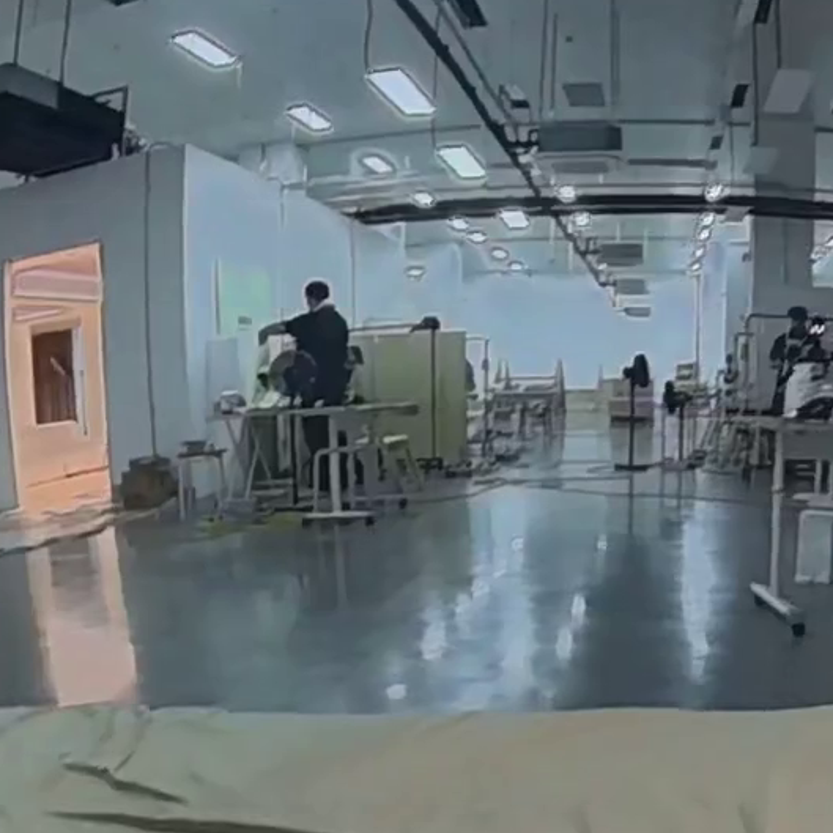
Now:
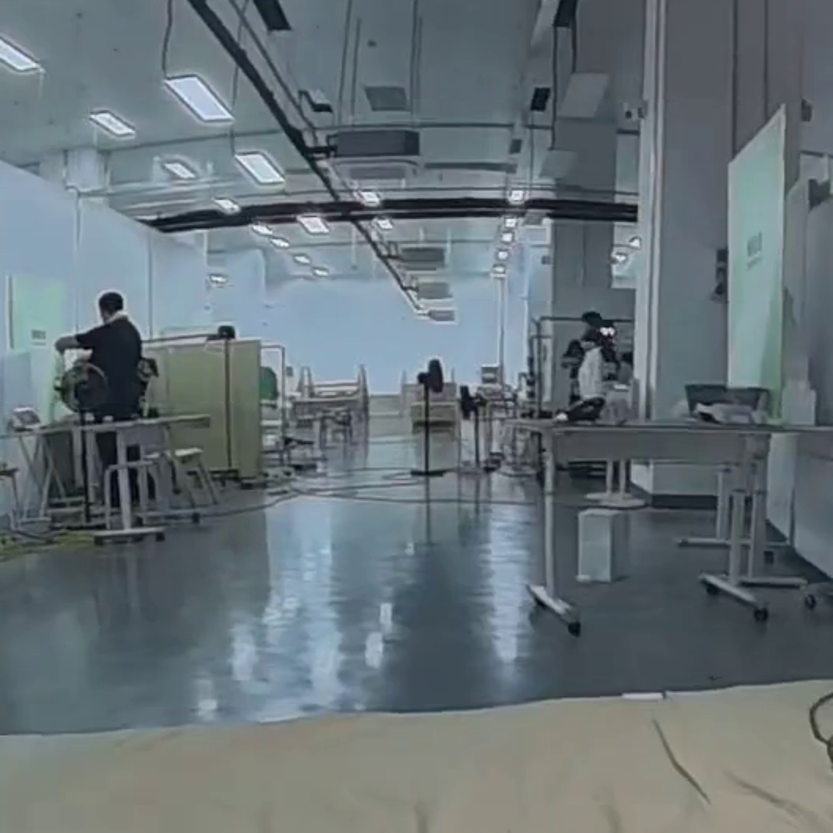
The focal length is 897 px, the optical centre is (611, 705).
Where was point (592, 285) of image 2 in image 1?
[793, 283]
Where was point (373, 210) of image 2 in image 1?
[571, 205]
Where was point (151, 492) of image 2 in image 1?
[360, 477]
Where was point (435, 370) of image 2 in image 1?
[641, 366]
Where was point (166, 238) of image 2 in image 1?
[367, 230]
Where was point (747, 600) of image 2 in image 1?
out of view
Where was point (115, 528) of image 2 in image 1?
[324, 511]
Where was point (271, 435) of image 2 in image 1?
[473, 425]
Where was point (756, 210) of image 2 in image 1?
out of view
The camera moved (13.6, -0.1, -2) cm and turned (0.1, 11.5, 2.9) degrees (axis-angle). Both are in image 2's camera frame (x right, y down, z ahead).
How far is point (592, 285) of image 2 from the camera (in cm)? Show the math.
Same point in image 1: (793, 283)
Lens distortion: too large to triangulate
Depth ≈ 647.2 cm
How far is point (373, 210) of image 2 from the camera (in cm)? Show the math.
Same point in image 1: (571, 205)
Lens distortion: too large to triangulate
Depth ≈ 605.5 cm
